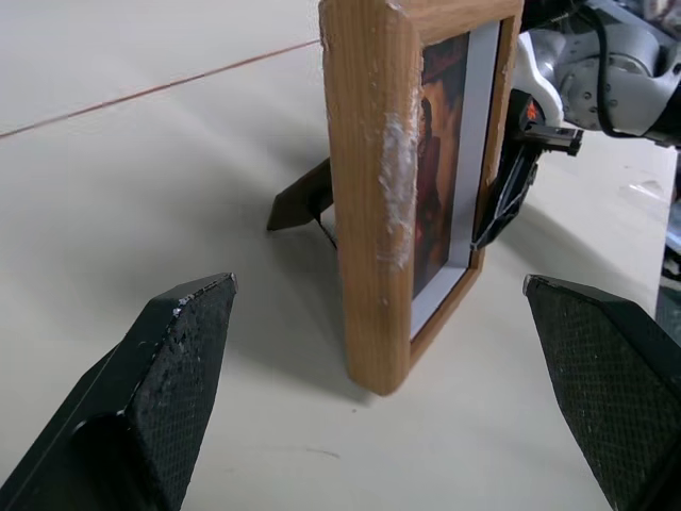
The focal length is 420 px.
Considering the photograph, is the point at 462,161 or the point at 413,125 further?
the point at 462,161

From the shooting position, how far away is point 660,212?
420 mm

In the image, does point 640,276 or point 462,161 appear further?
point 640,276

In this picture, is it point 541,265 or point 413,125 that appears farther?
point 541,265

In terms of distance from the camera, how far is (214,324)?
0.283ft

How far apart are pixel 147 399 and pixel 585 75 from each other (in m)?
0.32

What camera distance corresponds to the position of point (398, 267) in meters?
0.15

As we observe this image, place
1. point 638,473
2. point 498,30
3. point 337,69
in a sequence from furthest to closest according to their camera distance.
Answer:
point 498,30 → point 337,69 → point 638,473

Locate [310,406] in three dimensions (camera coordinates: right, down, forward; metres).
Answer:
(-0.014, 0.066, 0.186)

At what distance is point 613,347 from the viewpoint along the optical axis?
0.226 feet

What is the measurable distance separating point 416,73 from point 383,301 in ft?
0.26

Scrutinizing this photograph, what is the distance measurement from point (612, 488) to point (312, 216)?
7.21 inches

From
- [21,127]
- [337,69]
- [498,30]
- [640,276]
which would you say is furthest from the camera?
[640,276]

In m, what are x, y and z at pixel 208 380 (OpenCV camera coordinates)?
(-0.026, 0.024, 0.082)

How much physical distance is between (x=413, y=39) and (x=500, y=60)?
0.329ft

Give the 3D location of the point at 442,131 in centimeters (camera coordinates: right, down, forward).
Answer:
(4.5, -5.6, 18.7)

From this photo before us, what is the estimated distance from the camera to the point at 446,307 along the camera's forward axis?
0.22 m

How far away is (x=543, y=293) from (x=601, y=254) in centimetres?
29.4

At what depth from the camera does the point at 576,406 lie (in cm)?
8.0

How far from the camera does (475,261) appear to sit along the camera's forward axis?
0.813 feet

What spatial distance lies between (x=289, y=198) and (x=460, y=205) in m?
0.09

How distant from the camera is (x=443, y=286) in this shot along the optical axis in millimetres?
229

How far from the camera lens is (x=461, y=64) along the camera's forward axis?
7.06 inches
